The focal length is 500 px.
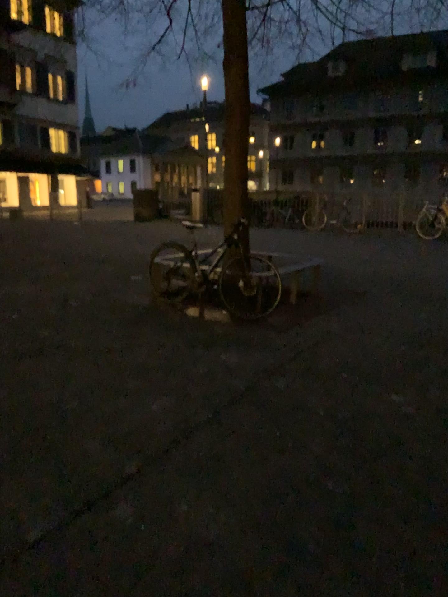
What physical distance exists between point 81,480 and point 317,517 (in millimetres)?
1040

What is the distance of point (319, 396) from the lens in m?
3.25

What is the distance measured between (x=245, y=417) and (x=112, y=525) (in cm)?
113

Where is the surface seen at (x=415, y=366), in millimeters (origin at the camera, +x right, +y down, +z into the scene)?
(1493, 577, 3865)

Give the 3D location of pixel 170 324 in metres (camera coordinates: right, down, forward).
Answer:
(-0.51, 0.31, 4.78)

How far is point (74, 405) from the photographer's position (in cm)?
298

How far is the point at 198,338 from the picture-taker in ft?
14.4

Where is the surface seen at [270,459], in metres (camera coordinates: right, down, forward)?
(0.23, 0.83, 2.45)

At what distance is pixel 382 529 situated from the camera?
6.43 ft

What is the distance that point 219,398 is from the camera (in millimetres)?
3160

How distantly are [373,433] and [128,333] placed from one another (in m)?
2.41

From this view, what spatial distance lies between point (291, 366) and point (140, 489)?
188cm

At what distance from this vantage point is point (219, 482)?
2248 mm

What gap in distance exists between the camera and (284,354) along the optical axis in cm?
406

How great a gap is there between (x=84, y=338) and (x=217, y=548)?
276 cm

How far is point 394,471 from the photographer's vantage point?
2373 millimetres

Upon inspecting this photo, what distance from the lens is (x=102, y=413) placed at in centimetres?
290

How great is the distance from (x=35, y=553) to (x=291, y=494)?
1.05 metres
